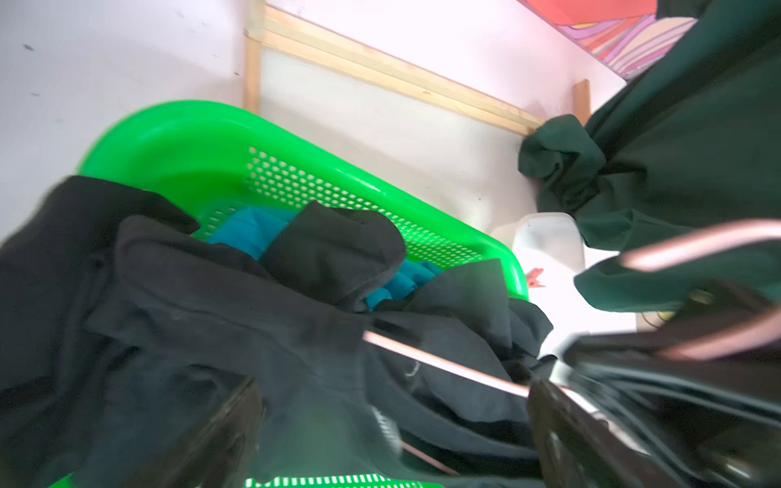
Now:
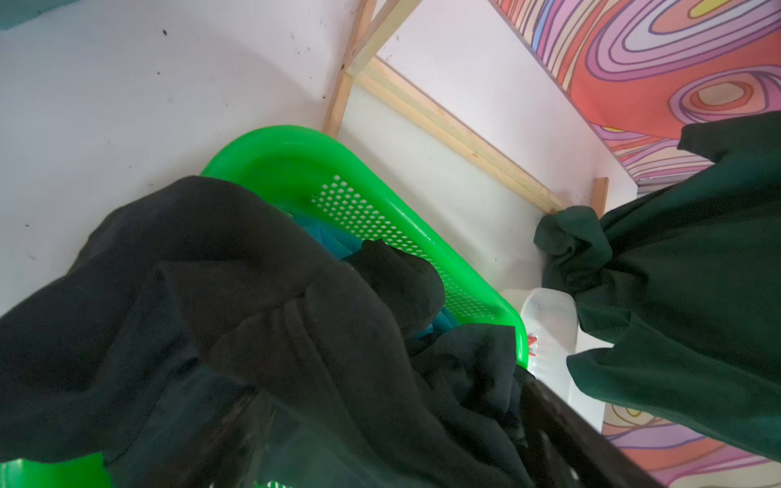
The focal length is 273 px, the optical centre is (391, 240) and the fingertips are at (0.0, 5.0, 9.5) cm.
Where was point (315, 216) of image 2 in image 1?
[258, 203]
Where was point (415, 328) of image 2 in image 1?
[374, 285]
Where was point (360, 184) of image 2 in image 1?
[279, 150]
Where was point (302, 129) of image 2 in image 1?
[186, 104]
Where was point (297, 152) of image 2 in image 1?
[191, 131]
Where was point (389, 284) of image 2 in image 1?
[337, 246]
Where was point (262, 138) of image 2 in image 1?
[139, 125]
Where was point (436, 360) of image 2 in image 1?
[423, 315]
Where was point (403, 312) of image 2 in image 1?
[357, 272]
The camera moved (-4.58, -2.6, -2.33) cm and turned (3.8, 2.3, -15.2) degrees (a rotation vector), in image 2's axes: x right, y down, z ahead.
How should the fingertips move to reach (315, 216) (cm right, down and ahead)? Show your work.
In image 1: (258, 203)
Lens distortion: small
Corrected for the turn = (258, 203) rotated by (-3.8, -2.3, 15.2) degrees = (258, 185)
Shift in x = 258 − 315 = -57 px
Pixels from centre = 258 − 391 = -133 px
Depth = (focal length × move right − pixels from centre × move ahead) / shift = (273 × (-4.58) − (-133) × (-2.33)) / (-57) = (-1250.34 − 309.89) / (-57) = -1560.23 / (-57) = 27.4 cm
Right of the camera ≈ -7.7 cm
Down from the camera ≈ -2.2 cm
From the fingertips = (right, down, depth) − fingertips = (-7.7, -2.2, 27.4) − (0.0, 5.0, 9.5) = (-7.7, -7.2, 17.9) cm
Between the fingers? no
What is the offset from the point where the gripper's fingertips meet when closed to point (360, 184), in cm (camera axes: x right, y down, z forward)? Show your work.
In image 1: (279, 150)
Lens distortion: small
Corrected for the turn = (279, 150) rotated by (-3.8, -2.3, 15.2) degrees = (294, 141)
Shift in x = 294 − 360 = -66 px
Pixels from centre = 294 − 391 = -97 px
Depth = (focal length × move right − pixels from centre × move ahead) / shift = (273 × (-4.58) − (-97) × (-2.33)) / (-66) = (-1250.34 − 226.01) / (-66) = -1476.35 / (-66) = 22.4 cm
Right of the camera ≈ -2.6 cm
Down from the camera ≈ -4.2 cm
From the fingertips = (right, down, depth) − fingertips = (-2.6, -4.2, 22.4) − (0.0, 5.0, 9.5) = (-2.6, -9.2, 12.9) cm
Between the fingers? no
